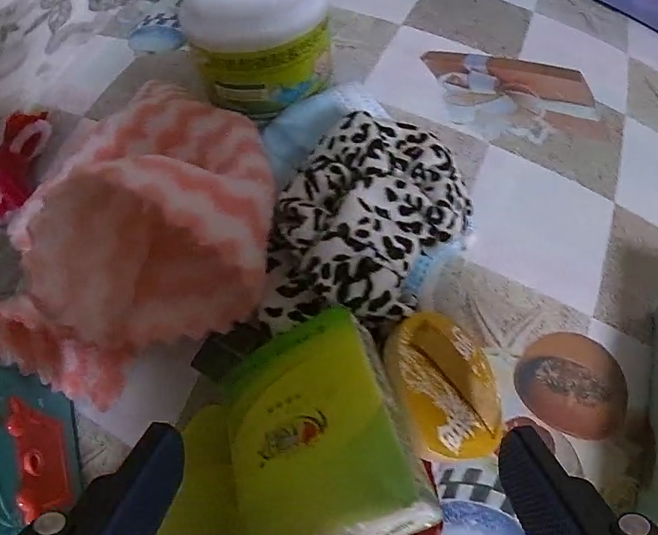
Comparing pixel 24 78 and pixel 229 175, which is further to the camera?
pixel 24 78

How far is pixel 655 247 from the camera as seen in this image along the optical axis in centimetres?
18.0

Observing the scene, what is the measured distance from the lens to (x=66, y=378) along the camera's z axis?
0.494 feet

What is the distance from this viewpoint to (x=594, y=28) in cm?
23.8

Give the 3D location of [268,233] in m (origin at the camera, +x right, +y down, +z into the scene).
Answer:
(-0.018, -0.010, 0.139)

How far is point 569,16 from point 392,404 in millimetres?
275

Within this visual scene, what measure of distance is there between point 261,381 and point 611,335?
0.141 meters

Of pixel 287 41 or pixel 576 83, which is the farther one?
pixel 576 83

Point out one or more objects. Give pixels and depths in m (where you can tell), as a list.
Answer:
- leopard-print cloth (367, 222): 0.138 m
- yellow packet (443, 381): 0.135 m
- table (579, 55): 0.227 m
- pink-and-white fuzzy cloth (148, 237)

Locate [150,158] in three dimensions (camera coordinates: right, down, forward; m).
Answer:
(-0.050, -0.031, 0.123)

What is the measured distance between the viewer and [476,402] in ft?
0.447

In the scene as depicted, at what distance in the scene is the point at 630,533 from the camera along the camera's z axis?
0.059 m

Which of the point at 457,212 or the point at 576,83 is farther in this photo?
the point at 576,83

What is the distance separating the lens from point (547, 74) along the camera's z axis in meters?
0.220

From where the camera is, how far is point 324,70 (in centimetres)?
18.7

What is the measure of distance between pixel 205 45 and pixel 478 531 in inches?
8.05

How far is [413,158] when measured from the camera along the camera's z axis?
0.155m

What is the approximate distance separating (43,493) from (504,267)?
190 millimetres
